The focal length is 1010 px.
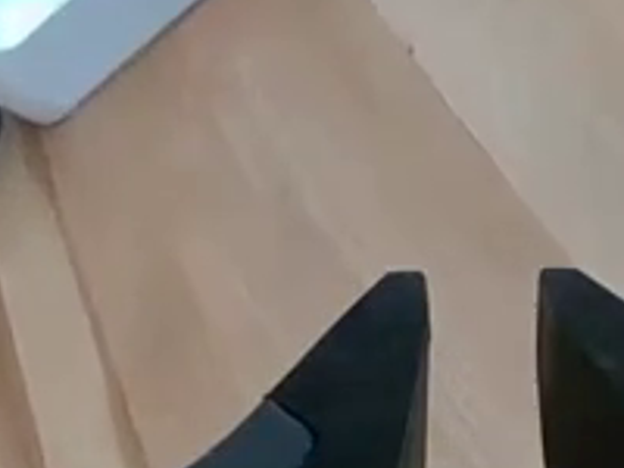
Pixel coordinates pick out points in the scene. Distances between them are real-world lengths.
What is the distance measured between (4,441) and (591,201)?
285mm

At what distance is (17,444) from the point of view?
18.62 inches

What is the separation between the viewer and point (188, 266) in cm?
46.1

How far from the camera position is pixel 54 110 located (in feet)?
1.77

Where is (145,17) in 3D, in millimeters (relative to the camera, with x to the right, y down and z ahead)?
(-85, -112, 521)

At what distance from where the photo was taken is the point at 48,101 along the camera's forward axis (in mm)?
532

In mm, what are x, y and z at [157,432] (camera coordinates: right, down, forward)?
(-63, 81, 433)

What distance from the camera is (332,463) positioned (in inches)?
2.59

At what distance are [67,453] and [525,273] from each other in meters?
0.22

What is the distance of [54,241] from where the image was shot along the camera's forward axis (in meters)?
0.52

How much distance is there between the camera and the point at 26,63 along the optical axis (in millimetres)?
508

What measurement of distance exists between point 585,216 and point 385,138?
0.328 feet

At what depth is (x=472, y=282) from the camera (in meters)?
0.38

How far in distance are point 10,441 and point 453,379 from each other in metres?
0.22

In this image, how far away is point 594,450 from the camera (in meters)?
0.08

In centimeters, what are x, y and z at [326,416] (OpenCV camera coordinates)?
(0.1, 1.3, 7.3)
